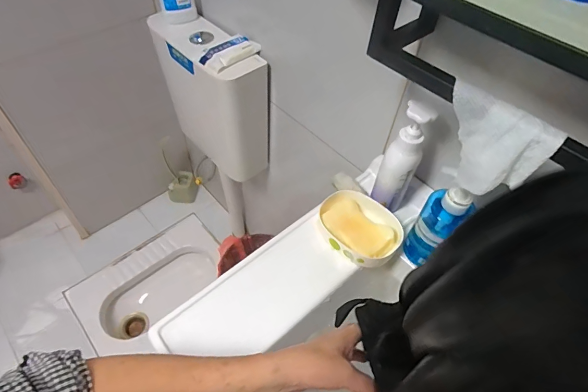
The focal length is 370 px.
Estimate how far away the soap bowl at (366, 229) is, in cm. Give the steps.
Endpoints: (322, 202), (395, 253)
True size: about 14.6 cm
Size in the image = sqrt((395 - 322)^2 + (253 - 202)^2) = 89 px
Distance = focal length * true size / size in the image = 370 * 14.6 / 89 = 60.7 cm
